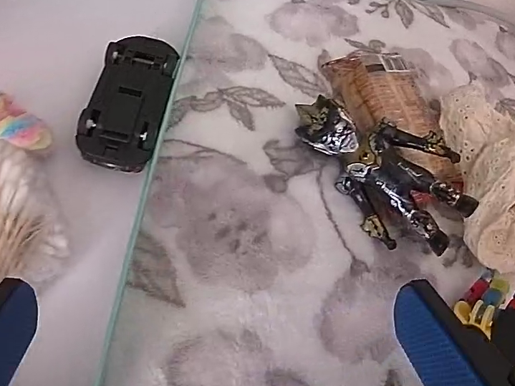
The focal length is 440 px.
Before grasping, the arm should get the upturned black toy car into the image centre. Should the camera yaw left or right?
left

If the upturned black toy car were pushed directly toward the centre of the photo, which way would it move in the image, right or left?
right

